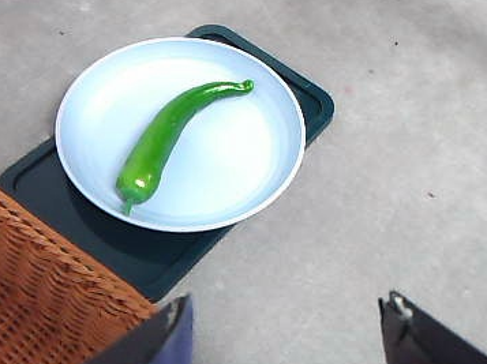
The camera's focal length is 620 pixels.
The real width of the light blue plate located at x=239, y=153 is roughly 20.1 cm.
